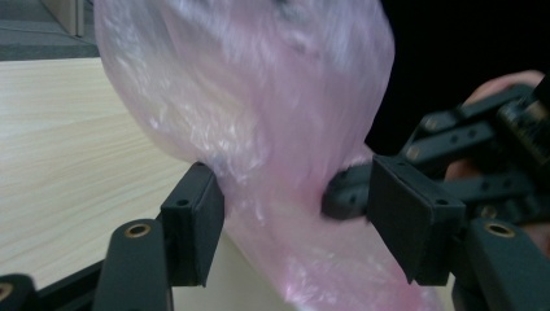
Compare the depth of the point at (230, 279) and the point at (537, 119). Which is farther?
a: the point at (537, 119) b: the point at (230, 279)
b
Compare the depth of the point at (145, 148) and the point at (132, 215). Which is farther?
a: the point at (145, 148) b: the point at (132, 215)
a
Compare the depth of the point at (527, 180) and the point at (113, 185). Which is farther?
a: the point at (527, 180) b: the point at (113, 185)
b
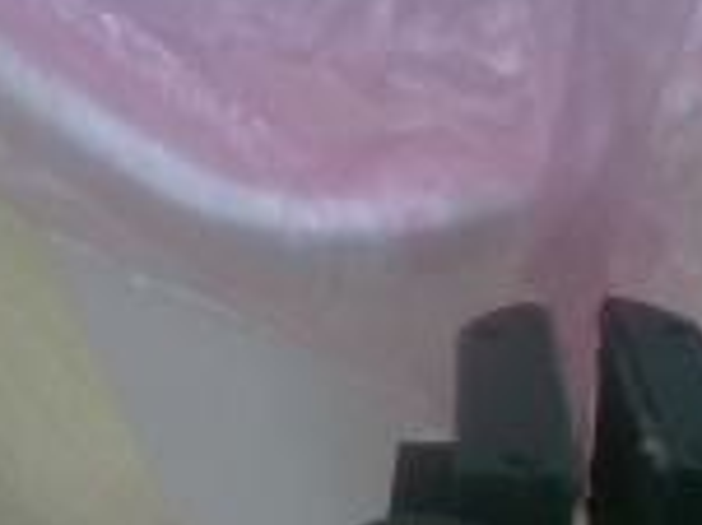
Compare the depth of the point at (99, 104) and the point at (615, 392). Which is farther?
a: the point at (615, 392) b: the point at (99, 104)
b
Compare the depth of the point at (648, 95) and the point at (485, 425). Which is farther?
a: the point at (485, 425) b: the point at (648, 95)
b
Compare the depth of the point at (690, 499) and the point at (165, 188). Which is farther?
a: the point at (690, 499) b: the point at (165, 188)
b
